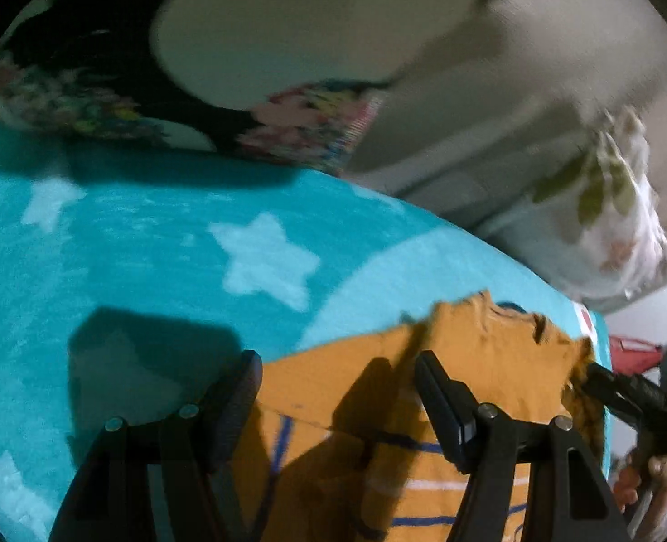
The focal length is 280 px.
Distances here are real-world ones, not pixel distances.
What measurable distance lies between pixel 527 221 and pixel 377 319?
19.7 cm

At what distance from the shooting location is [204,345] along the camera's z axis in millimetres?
112

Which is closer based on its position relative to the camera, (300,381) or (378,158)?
(300,381)

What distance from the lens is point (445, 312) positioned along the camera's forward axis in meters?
0.164

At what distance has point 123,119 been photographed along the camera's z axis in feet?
0.308

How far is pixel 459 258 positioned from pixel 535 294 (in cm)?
15.1

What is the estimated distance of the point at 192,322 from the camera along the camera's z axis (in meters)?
0.114

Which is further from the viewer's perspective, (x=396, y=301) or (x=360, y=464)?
(x=396, y=301)

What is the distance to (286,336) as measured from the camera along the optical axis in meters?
0.132

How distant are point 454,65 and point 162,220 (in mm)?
210

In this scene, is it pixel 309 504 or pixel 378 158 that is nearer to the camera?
pixel 309 504

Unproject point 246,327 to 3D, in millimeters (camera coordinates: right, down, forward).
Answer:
(-41, 26, 125)

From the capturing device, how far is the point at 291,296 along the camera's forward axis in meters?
0.141

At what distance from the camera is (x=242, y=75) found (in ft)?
0.292

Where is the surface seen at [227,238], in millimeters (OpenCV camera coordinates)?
(-55, -17, 138)

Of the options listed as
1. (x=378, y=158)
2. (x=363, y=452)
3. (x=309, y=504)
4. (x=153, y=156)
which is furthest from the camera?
(x=378, y=158)

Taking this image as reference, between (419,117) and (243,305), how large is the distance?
19.3cm

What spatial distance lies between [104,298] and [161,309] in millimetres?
31

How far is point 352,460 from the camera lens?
0.107 metres

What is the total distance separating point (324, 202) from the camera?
0.579ft

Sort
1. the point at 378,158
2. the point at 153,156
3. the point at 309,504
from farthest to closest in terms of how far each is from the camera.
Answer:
the point at 378,158 > the point at 153,156 > the point at 309,504

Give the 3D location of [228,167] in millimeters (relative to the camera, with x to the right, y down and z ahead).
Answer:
(-64, -63, 153)

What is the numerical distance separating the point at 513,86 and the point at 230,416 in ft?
0.842
